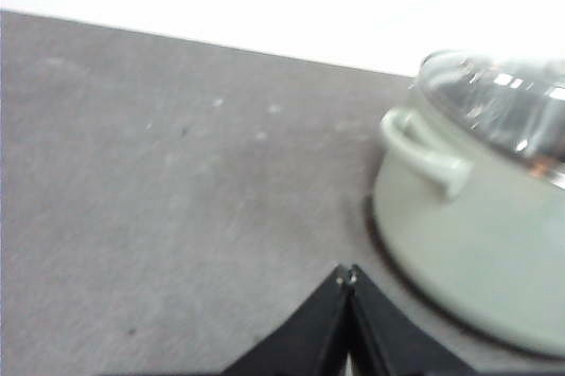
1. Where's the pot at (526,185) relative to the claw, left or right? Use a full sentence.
To reach the pot, the hand has to go right.
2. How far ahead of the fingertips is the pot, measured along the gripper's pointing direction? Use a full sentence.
In the gripper's forward direction, the gap from the tips to the pot measures 13.6 centimetres.
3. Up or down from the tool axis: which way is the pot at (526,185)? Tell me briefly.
Shift down.
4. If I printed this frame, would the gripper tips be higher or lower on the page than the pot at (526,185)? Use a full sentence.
In the frame, the gripper tips appear lower than the pot at (526,185).
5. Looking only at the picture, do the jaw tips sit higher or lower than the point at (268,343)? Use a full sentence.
The jaw tips are higher in the picture.
